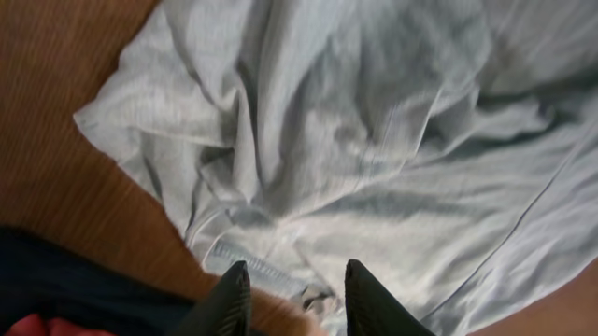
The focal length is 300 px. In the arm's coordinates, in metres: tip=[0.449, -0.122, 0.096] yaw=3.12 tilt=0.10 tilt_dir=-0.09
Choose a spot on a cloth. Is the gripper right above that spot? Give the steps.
Cloth: pixel (334, 132)
Going straight down, the gripper lands at: (310, 185)
Error right in the picture ≈ 0.010 m
Error up in the picture ≈ 0.026 m
Picture right, in the arm's axes = (cos(yaw), sin(yaw)) = (cos(3.12), sin(3.12)) = (-1.000, 0.022)
Picture up, in the arm's axes = (-sin(yaw), cos(yaw)) = (-0.022, -1.000)
Move = error right * picture right + error up * picture up = 0.010 * (-1.000, 0.022) + 0.026 * (-0.022, -1.000) = (-0.011, -0.026) m
Target = tip + move = (0.449, -0.122) + (-0.011, -0.026) = (0.438, -0.148) m
Length of the move = sqrt((-0.011)^2 + (-0.026)^2) = 0.028 m
Lined up (within 0.02 m)? 0.028 >= 0.02, so no
